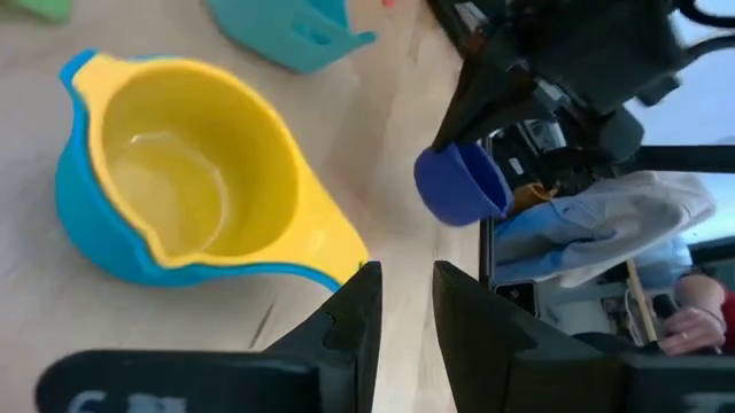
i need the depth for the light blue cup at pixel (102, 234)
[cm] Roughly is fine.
~12 cm
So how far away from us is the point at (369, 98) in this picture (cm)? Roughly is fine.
~36 cm
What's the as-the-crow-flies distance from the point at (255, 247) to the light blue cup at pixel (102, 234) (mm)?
~54 mm
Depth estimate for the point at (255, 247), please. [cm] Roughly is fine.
~16 cm
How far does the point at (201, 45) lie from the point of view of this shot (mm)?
~224 mm
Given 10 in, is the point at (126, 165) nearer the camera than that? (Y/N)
Y
